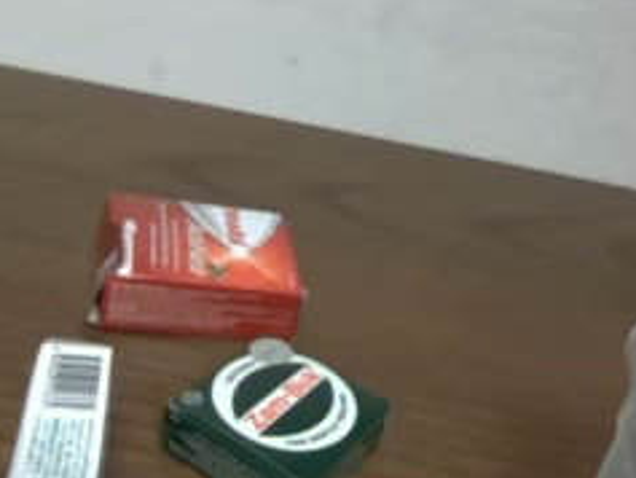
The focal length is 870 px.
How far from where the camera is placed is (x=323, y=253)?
18.88 inches

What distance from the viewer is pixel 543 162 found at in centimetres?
63.2

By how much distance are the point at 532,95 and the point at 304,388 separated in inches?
13.64

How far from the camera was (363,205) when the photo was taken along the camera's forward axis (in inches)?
21.04

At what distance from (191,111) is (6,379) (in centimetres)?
28.8

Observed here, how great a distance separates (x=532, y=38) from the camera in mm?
586

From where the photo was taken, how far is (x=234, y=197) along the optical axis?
1.676ft

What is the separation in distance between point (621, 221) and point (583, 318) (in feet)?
0.467

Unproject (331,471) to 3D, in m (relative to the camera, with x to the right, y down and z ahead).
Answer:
(0.005, 0.084, 0.312)

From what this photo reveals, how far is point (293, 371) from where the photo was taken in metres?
0.347

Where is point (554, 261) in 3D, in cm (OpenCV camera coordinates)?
(14.5, 1.4, 52.5)

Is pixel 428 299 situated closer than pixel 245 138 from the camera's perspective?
Yes

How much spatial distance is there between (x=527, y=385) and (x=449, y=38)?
26.7 centimetres

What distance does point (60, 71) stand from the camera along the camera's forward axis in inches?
23.56

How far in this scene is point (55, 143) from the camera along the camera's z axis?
0.519m

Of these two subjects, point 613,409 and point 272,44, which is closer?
point 613,409

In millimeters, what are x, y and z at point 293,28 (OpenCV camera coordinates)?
(-15, -139, 584)

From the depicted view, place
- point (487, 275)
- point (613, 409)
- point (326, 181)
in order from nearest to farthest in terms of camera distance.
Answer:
1. point (613, 409)
2. point (487, 275)
3. point (326, 181)

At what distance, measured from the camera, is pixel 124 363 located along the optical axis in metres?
0.372

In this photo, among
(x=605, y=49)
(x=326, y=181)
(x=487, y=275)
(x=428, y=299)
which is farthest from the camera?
(x=605, y=49)

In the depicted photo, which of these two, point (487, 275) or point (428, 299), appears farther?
point (487, 275)

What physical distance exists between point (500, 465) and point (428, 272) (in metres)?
0.144

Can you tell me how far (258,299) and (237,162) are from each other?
0.177m
